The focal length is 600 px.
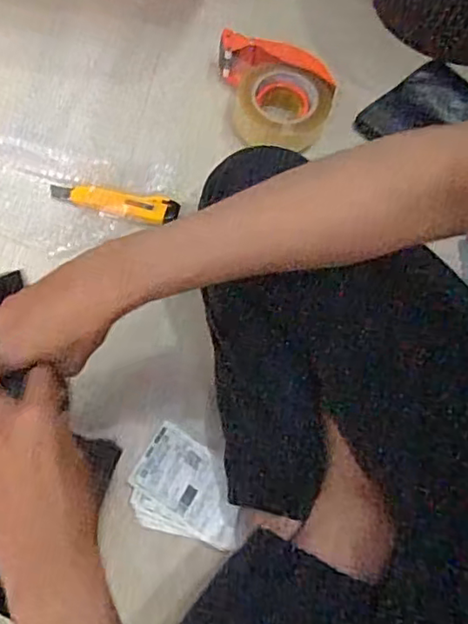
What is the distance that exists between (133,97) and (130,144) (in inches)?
3.04

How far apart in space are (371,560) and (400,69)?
86.9 centimetres

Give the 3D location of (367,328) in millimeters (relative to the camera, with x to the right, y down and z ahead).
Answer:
(123, 8, 631)

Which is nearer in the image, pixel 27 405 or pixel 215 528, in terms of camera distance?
pixel 27 405

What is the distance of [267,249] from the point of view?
1.471 ft

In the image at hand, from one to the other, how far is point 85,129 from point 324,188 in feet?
1.593

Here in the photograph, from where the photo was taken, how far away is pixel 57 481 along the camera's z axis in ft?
1.352

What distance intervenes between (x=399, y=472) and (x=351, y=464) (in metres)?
0.041

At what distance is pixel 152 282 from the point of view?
451mm

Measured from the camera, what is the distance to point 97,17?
87.0cm

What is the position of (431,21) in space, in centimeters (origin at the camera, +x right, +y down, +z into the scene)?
(27.3, -41.2, 85.0)

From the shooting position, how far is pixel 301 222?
0.441 meters

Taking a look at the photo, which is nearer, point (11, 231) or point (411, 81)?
point (11, 231)

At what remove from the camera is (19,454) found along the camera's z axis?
1.337ft

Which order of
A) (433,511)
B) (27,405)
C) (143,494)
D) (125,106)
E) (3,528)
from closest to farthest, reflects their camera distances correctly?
(3,528) → (27,405) → (433,511) → (143,494) → (125,106)

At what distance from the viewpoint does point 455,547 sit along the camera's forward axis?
57.3 cm

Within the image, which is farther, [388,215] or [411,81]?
[411,81]

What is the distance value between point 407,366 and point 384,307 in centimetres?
5.7

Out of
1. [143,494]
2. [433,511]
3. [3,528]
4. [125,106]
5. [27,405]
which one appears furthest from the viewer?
[125,106]

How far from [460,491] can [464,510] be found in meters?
0.014

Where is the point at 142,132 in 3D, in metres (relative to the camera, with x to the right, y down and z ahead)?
(-0.128, -0.255, 0.811)

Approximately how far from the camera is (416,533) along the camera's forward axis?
0.587 metres

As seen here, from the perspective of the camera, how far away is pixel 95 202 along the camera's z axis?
74.7 centimetres
